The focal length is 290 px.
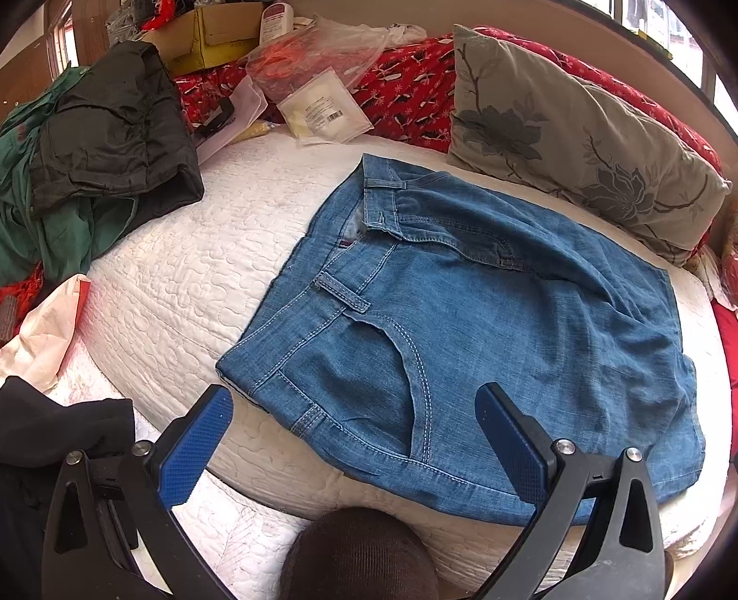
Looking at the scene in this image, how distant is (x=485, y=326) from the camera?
0.24 metres

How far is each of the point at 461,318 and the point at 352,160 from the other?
1.132 feet

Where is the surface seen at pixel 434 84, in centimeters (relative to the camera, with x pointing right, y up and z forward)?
(13.8, 43.5, 45.4)

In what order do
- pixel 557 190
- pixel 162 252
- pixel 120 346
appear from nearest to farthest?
pixel 120 346 < pixel 162 252 < pixel 557 190

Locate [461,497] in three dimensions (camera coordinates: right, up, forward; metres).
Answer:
(0.067, -0.139, 0.162)

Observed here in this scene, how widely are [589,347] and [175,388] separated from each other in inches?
15.41

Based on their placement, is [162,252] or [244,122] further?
[244,122]

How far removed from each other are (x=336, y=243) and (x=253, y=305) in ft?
0.35

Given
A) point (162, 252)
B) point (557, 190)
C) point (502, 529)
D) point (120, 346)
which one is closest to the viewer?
point (502, 529)

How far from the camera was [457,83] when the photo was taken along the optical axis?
1.260 ft

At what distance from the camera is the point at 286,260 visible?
289mm

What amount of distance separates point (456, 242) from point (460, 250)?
0.42 inches

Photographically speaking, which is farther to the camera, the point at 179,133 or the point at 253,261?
the point at 179,133

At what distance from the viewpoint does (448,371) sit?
211mm

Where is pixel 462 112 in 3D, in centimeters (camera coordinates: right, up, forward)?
(17.1, 33.5, 41.9)

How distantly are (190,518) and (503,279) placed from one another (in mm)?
376

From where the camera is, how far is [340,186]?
369 millimetres

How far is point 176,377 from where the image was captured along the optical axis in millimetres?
231

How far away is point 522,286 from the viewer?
273 mm

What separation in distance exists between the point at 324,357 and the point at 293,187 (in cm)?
28.4

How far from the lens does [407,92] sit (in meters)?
0.49

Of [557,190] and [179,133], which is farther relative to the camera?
[557,190]

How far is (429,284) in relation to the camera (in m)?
0.26
